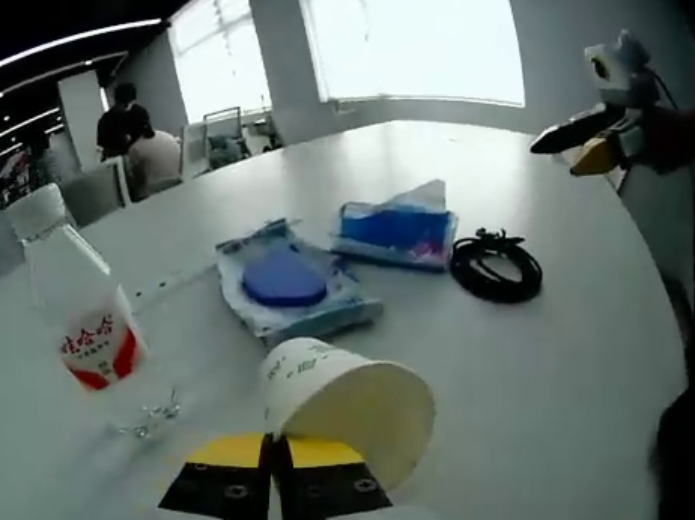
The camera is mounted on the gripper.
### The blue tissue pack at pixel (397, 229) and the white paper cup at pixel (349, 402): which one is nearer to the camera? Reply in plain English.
Of the white paper cup at pixel (349, 402) and the blue tissue pack at pixel (397, 229), the one nearer the lens is the white paper cup.

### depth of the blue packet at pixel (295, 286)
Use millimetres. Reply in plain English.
The camera is separated from the blue packet at pixel (295, 286) by 293 mm.

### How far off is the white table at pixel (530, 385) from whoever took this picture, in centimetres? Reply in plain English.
The camera is separated from the white table at pixel (530, 385) by 18.7 cm.

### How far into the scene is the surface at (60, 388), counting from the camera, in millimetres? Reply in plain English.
In camera coordinates, the surface at (60, 388) has a depth of 201 mm.

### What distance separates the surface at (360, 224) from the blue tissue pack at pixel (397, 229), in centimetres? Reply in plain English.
The blue tissue pack at pixel (397, 229) lies at a distance from the surface at (360, 224) of about 4.2 cm.

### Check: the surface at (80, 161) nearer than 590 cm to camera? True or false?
true

